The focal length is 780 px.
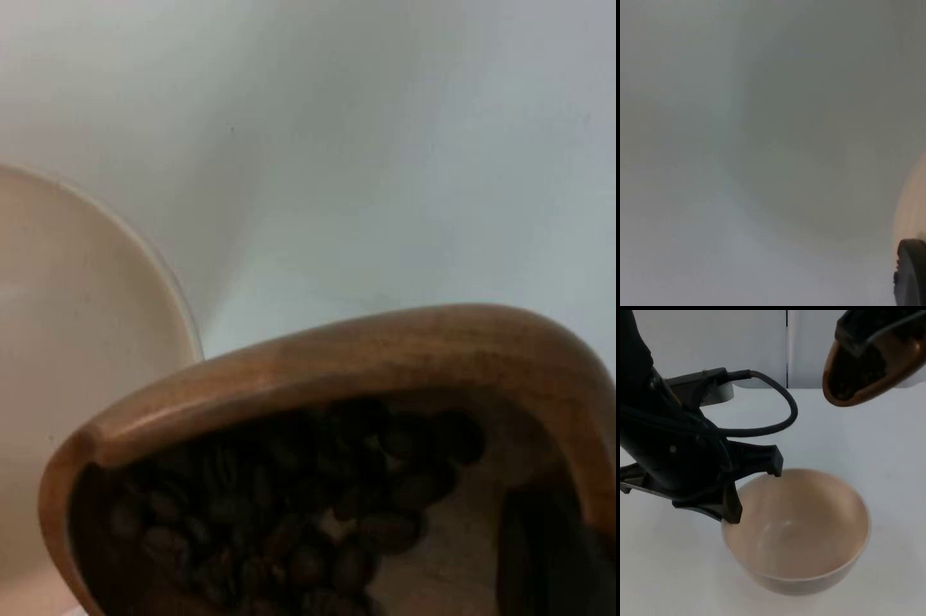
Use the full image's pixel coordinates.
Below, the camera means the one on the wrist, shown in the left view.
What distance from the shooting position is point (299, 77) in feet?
1.31

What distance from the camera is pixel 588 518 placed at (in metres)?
0.10

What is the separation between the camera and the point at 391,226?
1.286 feet

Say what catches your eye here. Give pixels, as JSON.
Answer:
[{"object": "cup", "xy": [400, 347]}, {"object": "empty bowl", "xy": [3, 386]}]

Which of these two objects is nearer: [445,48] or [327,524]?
[327,524]

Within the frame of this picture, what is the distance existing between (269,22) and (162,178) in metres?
0.10

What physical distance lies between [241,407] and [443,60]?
29.9 cm

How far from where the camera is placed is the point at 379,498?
0.386 ft

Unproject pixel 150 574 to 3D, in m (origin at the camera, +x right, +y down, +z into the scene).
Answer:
(-0.026, 0.044, 0.127)

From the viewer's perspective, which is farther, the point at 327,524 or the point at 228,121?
the point at 228,121

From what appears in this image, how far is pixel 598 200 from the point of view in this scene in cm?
35.6

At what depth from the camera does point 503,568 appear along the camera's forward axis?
4.60 inches

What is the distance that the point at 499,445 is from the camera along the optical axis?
0.11m

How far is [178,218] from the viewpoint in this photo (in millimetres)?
413

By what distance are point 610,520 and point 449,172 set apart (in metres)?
0.29

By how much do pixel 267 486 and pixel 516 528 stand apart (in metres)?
0.04

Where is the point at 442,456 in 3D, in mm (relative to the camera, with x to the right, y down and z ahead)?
(20, 22, 115)
